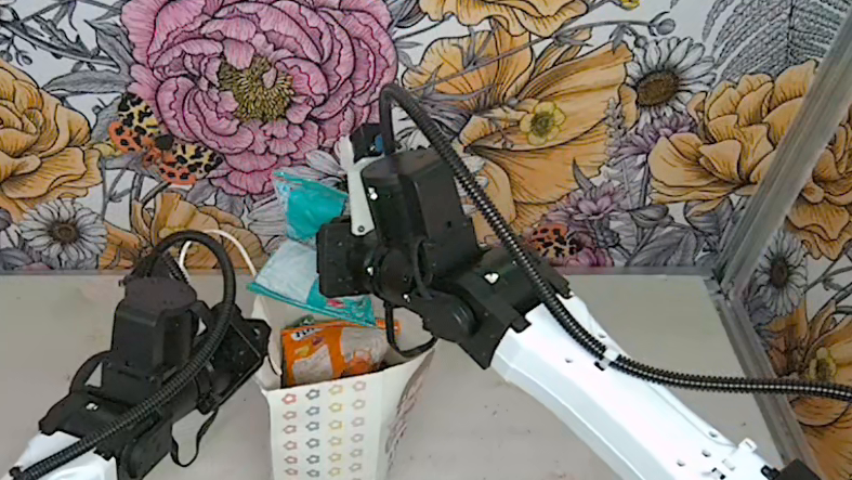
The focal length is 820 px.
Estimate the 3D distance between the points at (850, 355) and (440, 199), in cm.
71.6
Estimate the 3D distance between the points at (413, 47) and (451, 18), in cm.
5.6
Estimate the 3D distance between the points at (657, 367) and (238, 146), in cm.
71.8
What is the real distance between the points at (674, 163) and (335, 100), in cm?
48.0
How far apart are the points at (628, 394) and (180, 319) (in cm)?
33.1
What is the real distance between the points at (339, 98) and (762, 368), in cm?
72.2
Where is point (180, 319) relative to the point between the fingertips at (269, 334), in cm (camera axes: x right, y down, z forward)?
-6.0, -0.8, -19.8
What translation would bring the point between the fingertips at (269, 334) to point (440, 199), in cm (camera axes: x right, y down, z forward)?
13.6, -9.3, -24.4
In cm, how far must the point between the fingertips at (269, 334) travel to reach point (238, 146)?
37.2
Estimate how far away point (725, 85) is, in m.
1.041
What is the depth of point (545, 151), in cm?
111.2
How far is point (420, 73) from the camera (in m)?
1.025
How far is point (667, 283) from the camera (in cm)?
123.9
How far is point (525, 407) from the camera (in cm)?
110.1
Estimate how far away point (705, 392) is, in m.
0.530
